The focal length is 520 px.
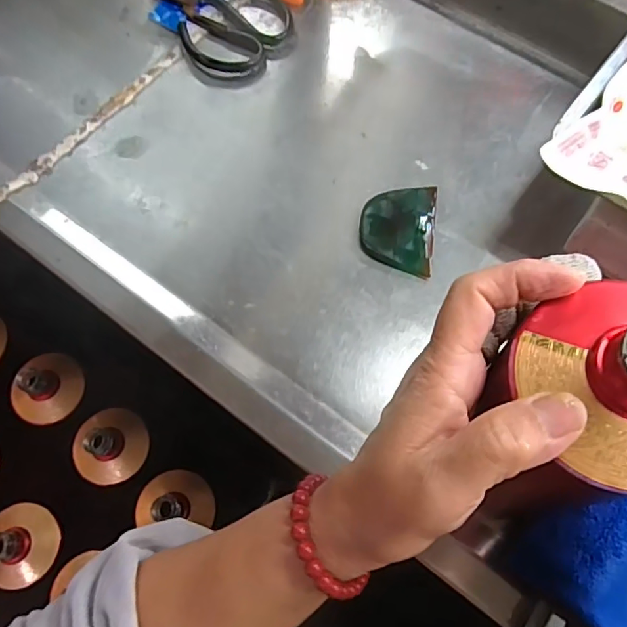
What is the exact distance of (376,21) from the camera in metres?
0.538

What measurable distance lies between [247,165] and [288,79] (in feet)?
0.340

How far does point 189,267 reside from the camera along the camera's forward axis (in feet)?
1.363

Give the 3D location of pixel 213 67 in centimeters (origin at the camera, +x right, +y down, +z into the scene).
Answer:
(-9.0, -22.4, 51.3)

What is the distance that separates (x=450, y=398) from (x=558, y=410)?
0.038 m

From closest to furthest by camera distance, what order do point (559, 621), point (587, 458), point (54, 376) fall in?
point (587, 458) < point (559, 621) < point (54, 376)

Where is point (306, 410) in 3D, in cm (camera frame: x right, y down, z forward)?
(-0.3, 7.1, 36.4)

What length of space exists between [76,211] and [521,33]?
46.2cm

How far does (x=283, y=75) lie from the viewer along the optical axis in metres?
0.511

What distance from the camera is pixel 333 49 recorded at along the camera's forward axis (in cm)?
52.1

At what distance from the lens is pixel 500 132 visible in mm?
462

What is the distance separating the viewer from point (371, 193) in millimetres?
443

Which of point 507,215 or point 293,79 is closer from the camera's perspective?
point 507,215

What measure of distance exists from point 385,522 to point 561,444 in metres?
0.068

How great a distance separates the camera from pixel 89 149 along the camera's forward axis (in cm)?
48.1

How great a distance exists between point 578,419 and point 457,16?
21.06 inches

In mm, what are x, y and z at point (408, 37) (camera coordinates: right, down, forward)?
(95, -265, 527)

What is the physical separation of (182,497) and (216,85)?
15.53 inches

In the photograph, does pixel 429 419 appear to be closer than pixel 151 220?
Yes

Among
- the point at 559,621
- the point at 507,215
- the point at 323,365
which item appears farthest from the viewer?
the point at 507,215

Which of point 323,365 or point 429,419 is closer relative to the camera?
point 429,419

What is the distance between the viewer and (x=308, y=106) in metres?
0.494

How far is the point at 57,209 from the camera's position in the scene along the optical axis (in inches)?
17.67
